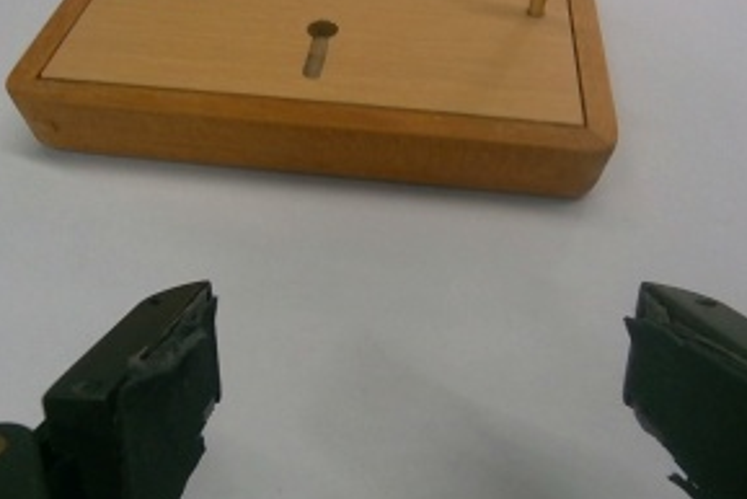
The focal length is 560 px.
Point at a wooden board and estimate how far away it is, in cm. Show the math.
Position in the image: (456, 96)
Endpoints: (9, 85), (606, 85)
Apparent size = 606 - 9 = 597 px
Actual size ~ 17.3 cm
Depth = focal length * actual size / apparent size = 560 * 17.3 / 597 = 16.2 cm
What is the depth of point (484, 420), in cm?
13.4
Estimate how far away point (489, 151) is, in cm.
15.5
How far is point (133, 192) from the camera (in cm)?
16.9
